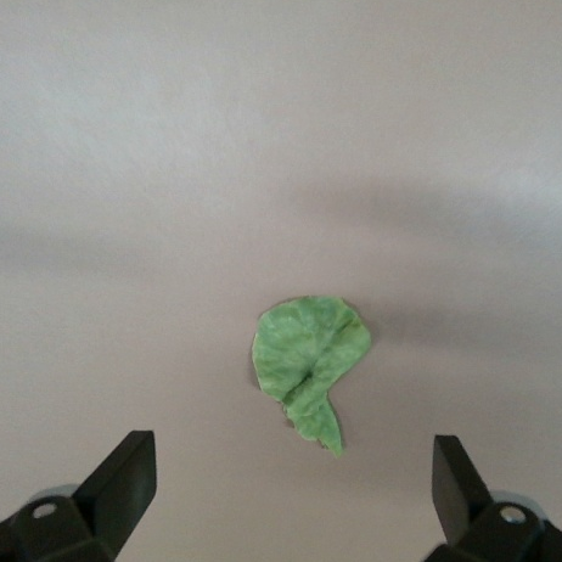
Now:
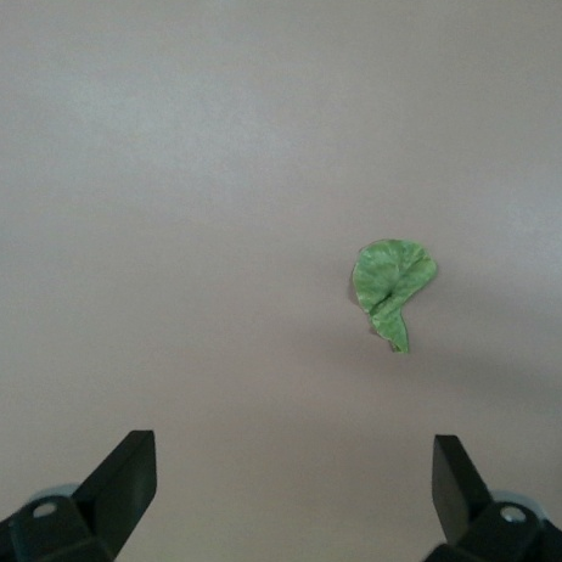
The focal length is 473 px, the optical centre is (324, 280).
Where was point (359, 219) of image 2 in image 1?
[252, 272]
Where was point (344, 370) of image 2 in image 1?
[257, 478]
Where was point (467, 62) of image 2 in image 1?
[394, 19]
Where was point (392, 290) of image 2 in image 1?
[310, 370]
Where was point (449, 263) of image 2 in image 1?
[391, 322]
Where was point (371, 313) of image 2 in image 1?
[285, 402]
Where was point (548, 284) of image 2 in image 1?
[534, 338]
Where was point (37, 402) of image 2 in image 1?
out of view
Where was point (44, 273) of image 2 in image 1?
out of view
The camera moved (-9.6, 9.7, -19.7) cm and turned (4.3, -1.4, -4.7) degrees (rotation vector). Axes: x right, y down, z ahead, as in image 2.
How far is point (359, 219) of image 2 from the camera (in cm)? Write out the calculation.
In image 1: (252, 272)
Lens distortion: small
Corrected for the turn = (252, 272) rotated by (-4.3, 1.4, 4.7) degrees = (263, 302)
Parallax in x = 263 - 359 = -96 px
Pixels from centre = 263 - 324 = -61 px
Depth = (focal length × move right - pixels from centre × move ahead) / parallax = (473 × (-9.6) - (-61) × (-19.7)) / (-96) = (-4540.8 - 1201.7) / (-96) = -5742.5 / (-96) = 59.8 cm
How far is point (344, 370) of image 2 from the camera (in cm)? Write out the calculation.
In image 1: (257, 478)
Lens distortion: small
Corrected for the turn = (257, 478) rotated by (-4.3, 1.4, 4.7) degrees = (249, 514)
Parallax in y = 514 - 370 = 144 px
Pixels from centre = 514 - 280 = 234 px
Depth = (focal length × move down - pixels from centre × move ahead) / parallax = (473 × 9.7 - 234 × (-19.7)) / 144 = (4588.1 - (-4609.8)) / 144 = 9197.9 / 144 = 63.9 cm
